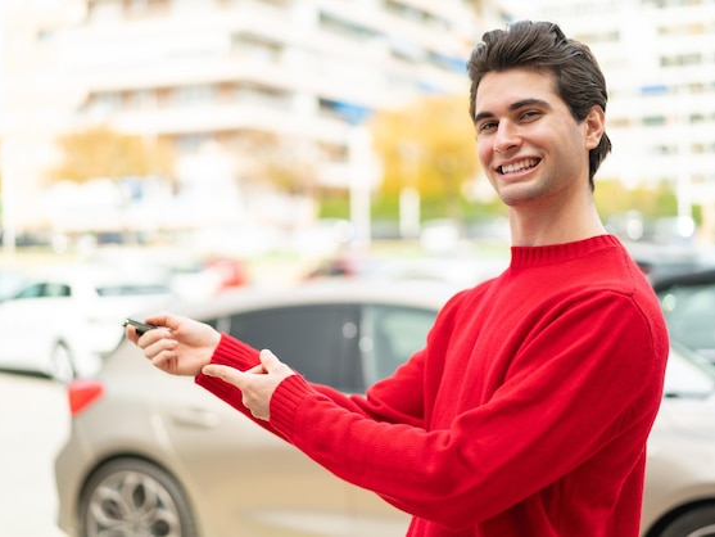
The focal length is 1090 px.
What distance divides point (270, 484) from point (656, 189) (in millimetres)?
69220

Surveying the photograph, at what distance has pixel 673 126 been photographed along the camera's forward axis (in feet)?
217

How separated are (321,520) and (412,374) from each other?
99.5 inches

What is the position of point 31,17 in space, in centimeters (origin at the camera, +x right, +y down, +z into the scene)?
(-2261, -1740, 7584)

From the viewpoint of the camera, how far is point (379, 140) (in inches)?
2519

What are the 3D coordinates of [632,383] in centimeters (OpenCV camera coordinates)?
(41, 17, 161)

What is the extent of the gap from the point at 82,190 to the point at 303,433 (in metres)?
73.4

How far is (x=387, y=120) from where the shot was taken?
206ft

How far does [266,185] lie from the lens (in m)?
71.3

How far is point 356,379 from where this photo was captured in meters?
4.87

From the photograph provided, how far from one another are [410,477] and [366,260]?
68.4ft

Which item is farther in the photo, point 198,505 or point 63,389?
point 63,389

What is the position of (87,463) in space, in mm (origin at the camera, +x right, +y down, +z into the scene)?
(-1301, 939, 5279)

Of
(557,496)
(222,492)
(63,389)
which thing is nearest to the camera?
(557,496)

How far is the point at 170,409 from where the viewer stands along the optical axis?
5.09m

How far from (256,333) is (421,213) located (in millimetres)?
73712

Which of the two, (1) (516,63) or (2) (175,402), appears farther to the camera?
(2) (175,402)

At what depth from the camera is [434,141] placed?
59.9 meters

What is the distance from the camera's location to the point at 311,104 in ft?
253

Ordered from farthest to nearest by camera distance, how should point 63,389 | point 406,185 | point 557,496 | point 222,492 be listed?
1. point 406,185
2. point 63,389
3. point 222,492
4. point 557,496

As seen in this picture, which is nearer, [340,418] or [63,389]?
[340,418]

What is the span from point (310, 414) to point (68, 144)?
6137 centimetres

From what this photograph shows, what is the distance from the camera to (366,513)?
4473 mm
